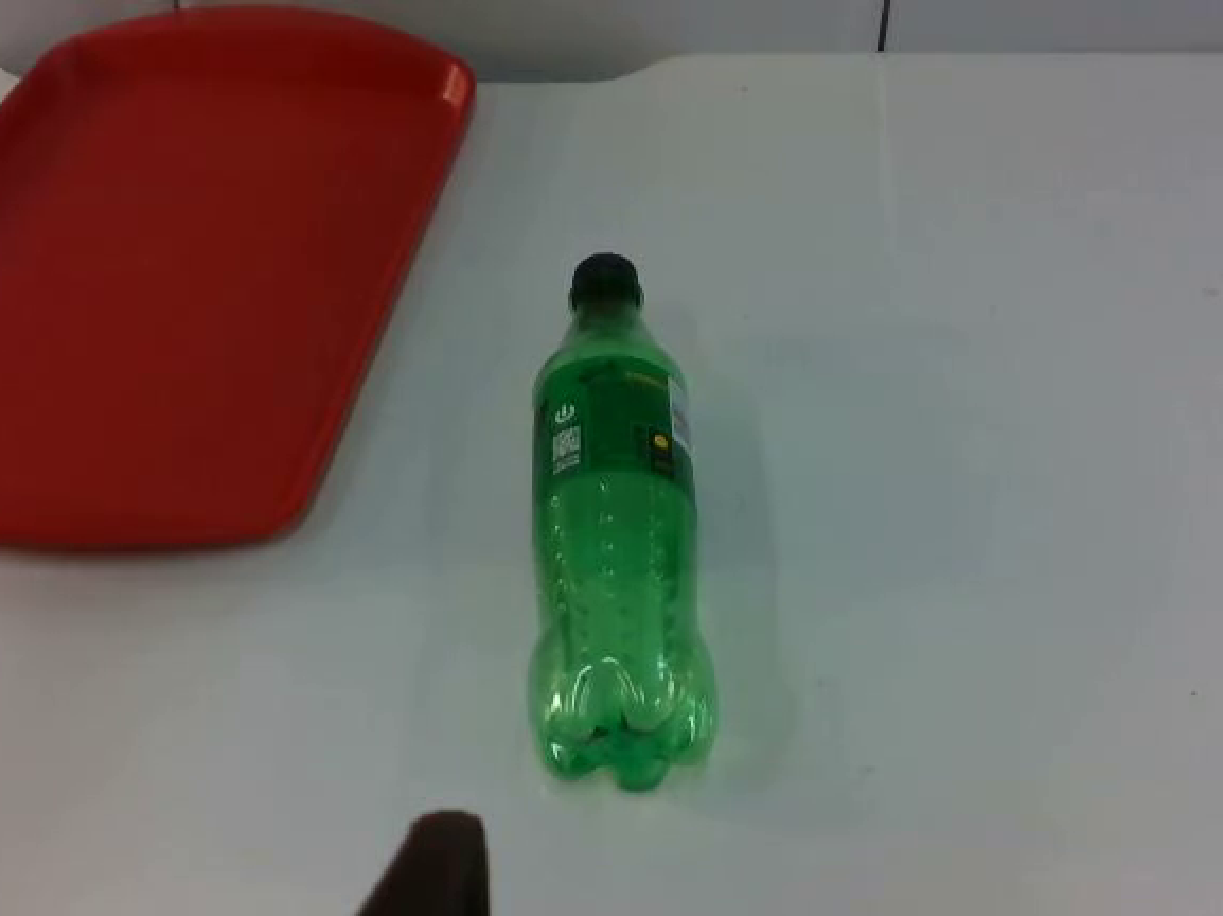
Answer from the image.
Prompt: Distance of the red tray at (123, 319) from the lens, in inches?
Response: about 24.0 inches

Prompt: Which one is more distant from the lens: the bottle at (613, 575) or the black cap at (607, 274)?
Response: the black cap

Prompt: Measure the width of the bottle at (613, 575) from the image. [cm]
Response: about 5.8 centimetres

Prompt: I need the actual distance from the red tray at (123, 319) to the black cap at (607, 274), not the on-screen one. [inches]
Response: about 9.2 inches

